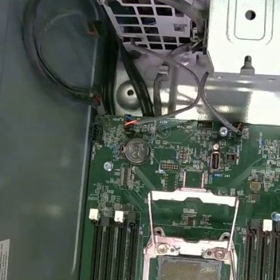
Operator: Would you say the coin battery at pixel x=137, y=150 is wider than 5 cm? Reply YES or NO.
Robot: NO
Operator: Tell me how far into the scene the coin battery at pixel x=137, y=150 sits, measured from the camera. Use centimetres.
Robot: 26 cm
